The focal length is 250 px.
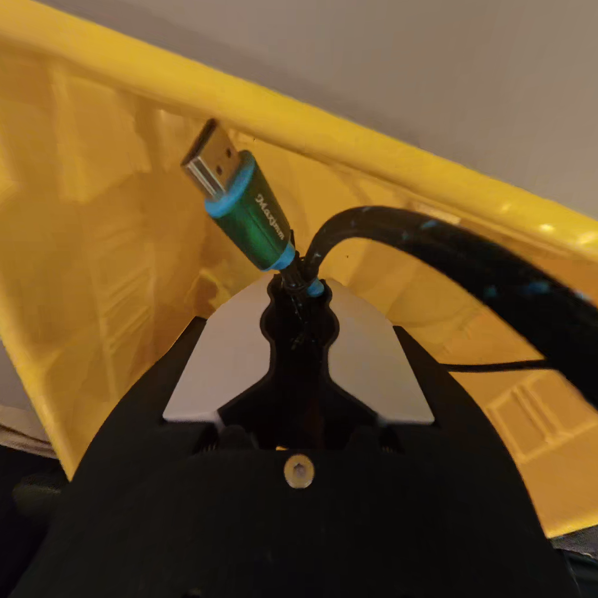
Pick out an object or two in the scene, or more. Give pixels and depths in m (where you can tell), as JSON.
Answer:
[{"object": "yellow bin", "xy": [97, 258], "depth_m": 0.084}, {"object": "black braided HDMI cable", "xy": [453, 258]}, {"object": "plug", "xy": [239, 200], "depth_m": 0.059}]

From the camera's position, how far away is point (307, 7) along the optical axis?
0.099m

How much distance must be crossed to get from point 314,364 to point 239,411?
0.206 feet

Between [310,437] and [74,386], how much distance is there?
0.335 ft

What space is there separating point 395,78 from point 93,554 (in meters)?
0.169

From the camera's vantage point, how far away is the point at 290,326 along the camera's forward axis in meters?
0.113

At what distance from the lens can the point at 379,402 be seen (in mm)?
67

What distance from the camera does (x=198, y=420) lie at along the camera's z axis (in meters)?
0.062

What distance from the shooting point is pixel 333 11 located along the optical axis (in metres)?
0.099

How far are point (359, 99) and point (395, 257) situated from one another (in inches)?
3.18

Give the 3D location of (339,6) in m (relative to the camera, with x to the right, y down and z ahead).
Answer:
(0.016, -0.115, 0.098)

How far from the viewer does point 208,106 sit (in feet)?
0.124

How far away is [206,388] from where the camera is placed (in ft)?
0.226

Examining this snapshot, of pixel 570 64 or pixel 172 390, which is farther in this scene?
pixel 570 64

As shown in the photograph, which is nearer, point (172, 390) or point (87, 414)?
point (172, 390)

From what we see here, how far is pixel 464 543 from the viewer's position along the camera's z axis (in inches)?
1.61

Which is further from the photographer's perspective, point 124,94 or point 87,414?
point 87,414

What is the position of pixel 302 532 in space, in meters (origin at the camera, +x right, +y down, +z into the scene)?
(0.001, 0.039, 0.042)
